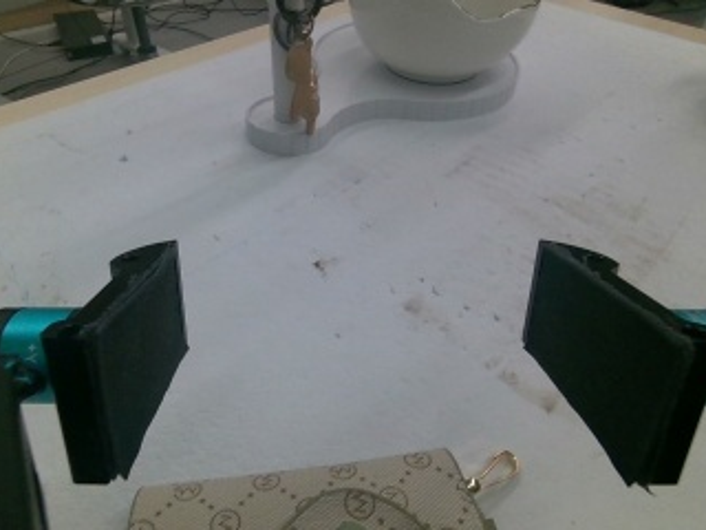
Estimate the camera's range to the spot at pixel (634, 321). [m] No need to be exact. Its depth is about 0.08 metres.
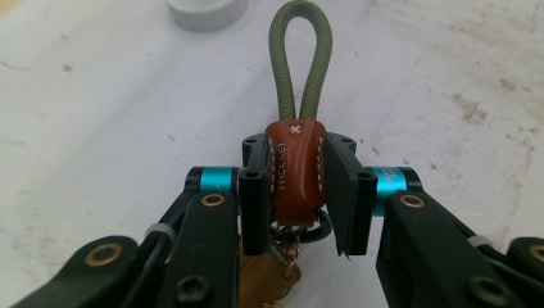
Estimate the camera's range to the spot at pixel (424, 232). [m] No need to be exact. Its depth is about 0.06 metres.
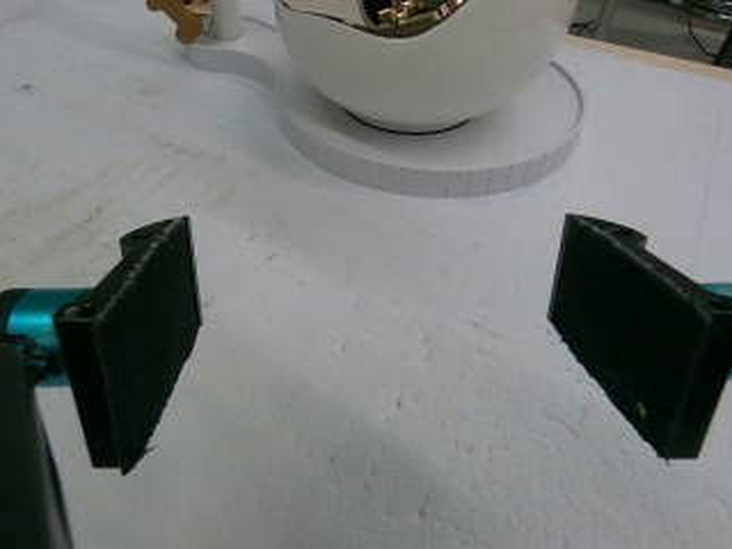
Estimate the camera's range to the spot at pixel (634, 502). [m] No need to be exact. Its depth is about 0.14 metres.
